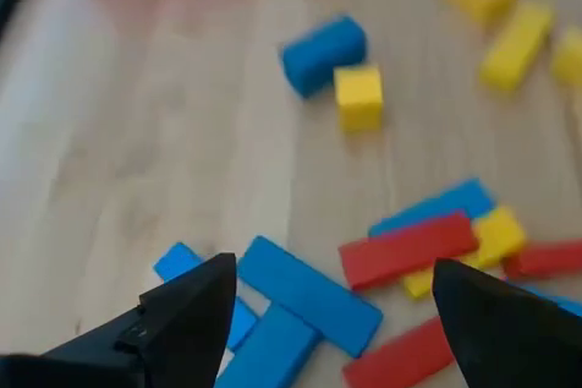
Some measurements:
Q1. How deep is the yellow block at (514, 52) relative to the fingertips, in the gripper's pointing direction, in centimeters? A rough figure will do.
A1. 21

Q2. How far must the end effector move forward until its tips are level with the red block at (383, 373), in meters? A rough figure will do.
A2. 0.07

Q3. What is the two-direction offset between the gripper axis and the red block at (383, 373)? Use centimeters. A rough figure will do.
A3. 3 right, then 10 down

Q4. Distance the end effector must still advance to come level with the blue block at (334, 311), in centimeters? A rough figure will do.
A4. 10

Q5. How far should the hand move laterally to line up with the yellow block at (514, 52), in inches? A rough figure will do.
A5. 5 right

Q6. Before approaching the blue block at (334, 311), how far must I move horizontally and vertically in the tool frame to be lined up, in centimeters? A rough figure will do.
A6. 1 right, then 8 down

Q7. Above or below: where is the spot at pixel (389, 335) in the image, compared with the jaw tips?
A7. below

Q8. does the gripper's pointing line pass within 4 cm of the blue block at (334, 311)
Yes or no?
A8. no

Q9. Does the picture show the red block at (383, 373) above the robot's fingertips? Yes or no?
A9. no

